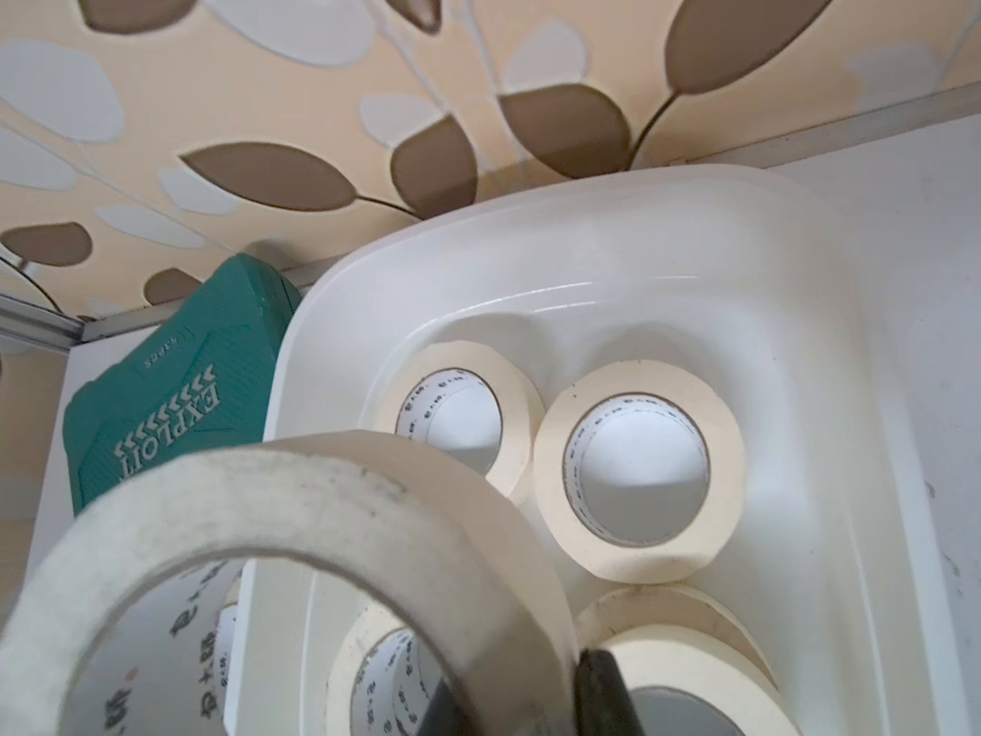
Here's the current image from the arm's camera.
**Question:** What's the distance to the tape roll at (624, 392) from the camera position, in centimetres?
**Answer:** 27.3 centimetres

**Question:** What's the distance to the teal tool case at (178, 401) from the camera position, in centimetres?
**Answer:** 38.3 centimetres

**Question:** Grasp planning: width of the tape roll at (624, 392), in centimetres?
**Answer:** 11.3 centimetres

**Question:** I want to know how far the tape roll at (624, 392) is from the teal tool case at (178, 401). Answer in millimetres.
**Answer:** 350 millimetres

